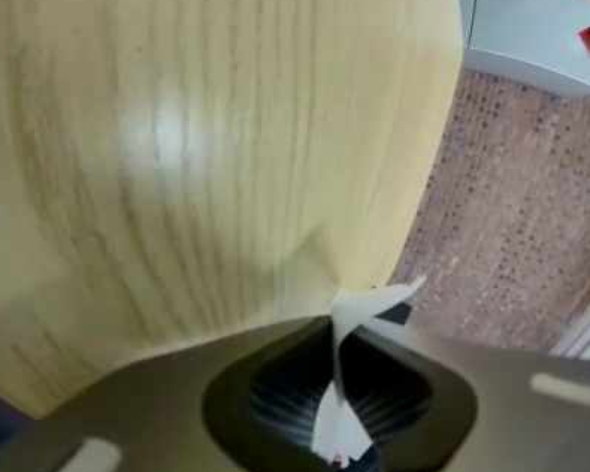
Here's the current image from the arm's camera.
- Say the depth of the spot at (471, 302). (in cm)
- 172 cm
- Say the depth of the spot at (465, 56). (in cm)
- 84 cm
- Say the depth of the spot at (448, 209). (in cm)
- 160 cm
